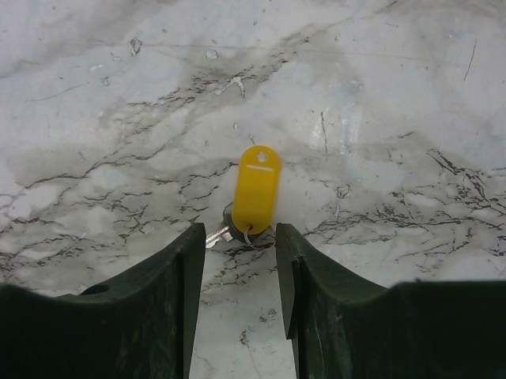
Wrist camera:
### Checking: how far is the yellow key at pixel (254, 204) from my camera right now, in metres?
About 0.172 m.

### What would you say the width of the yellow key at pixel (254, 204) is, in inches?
About 0.9 in.

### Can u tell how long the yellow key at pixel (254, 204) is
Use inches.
About 1.9 in.

